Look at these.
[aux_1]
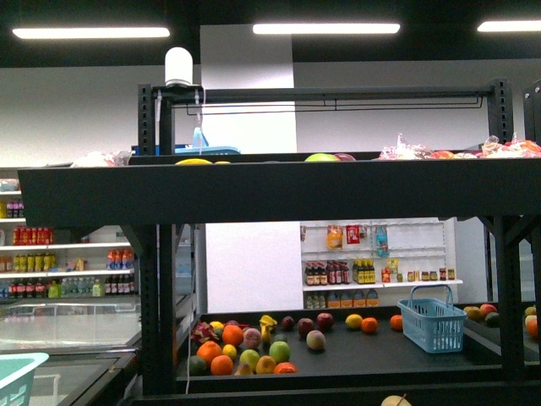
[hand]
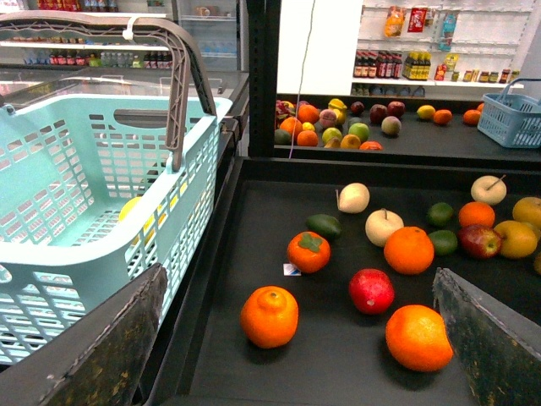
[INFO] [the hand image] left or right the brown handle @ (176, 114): left
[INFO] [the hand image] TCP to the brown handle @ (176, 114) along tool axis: 0.221 meters
